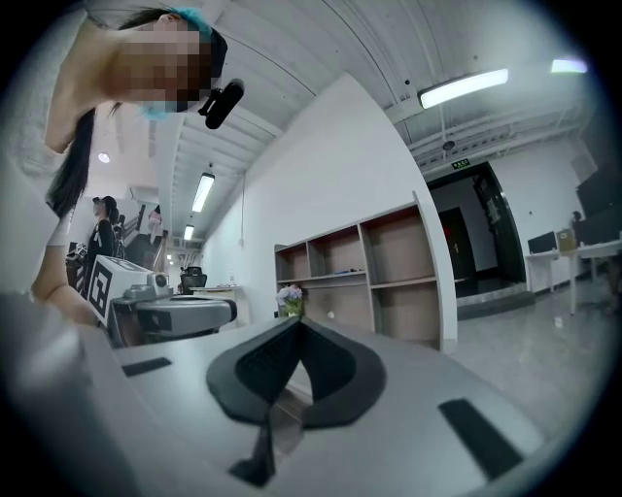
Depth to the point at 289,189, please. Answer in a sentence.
The distance from the camera to the point at 289,189 is 124.2 cm.
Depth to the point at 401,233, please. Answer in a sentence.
The distance from the camera to the point at 401,233 is 60.3 cm.
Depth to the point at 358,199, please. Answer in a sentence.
The distance from the camera to the point at 358,199 is 78.3 cm.
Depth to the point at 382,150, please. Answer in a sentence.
The distance from the camera to the point at 382,150 is 69.4 cm.
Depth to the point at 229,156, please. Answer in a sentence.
The distance from the camera to the point at 229,156 is 185.1 cm.
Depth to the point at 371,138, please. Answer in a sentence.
The distance from the camera to the point at 371,138 is 73.8 cm.
